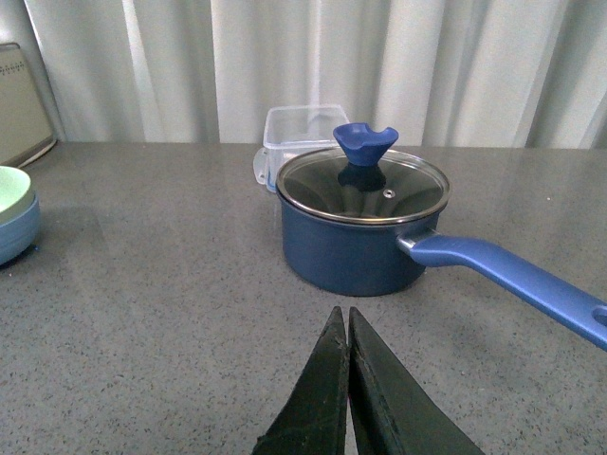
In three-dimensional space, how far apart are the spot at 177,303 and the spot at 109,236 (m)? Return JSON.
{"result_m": 0.166}
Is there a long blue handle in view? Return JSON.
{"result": true}
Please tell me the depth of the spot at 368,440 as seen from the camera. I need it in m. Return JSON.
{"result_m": 0.075}
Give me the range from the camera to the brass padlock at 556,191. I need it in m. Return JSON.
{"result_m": null}
